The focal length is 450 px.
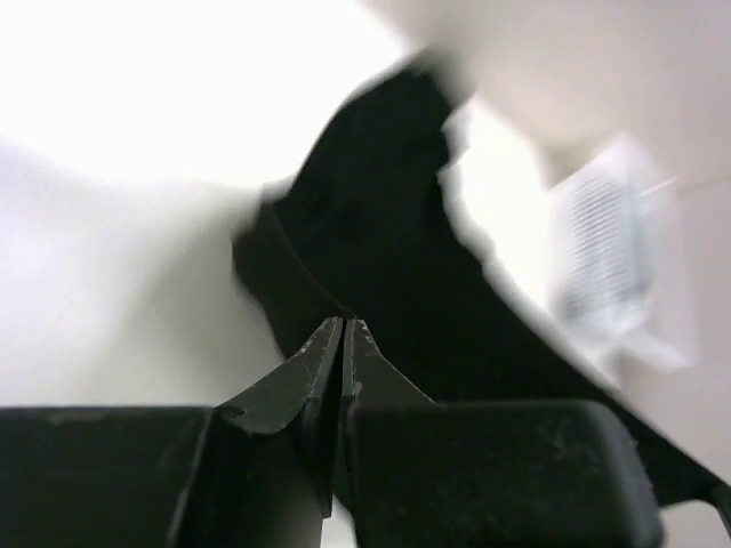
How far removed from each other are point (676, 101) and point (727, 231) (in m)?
0.277

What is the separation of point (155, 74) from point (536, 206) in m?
0.624

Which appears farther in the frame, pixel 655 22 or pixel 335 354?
pixel 655 22

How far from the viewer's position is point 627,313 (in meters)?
0.830

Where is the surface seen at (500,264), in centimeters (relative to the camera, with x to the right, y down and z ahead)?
(21.2, -2.4, 65.6)

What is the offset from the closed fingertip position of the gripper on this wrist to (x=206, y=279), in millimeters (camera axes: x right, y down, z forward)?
(-120, -18, 218)

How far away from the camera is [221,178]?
0.398 meters

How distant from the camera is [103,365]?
307mm

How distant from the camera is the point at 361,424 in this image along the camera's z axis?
34 millimetres

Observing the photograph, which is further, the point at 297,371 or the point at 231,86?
the point at 231,86

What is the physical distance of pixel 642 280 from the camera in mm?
842

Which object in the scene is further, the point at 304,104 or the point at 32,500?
the point at 304,104

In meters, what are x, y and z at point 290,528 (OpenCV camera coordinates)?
(-0.010, 0.036, 0.064)

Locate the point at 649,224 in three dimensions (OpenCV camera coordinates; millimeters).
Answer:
(570, -110, 860)

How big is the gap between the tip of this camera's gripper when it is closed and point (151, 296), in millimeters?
242

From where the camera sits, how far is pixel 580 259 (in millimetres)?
780

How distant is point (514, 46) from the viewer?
1.980ft

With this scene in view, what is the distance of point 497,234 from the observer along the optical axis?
0.670 metres

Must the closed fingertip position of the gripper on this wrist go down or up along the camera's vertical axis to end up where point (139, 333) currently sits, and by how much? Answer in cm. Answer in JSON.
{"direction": "down", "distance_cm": 2.3}

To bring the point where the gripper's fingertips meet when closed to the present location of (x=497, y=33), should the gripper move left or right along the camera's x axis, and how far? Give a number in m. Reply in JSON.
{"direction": "right", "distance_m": 0.193}

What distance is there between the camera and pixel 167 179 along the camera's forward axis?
1.204 feet

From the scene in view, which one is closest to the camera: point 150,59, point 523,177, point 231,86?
point 150,59

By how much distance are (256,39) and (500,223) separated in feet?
1.399

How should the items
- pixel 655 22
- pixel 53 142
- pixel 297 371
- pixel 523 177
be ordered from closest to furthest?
pixel 297 371
pixel 53 142
pixel 655 22
pixel 523 177

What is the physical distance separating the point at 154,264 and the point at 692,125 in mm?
799

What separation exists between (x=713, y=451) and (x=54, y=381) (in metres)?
0.875
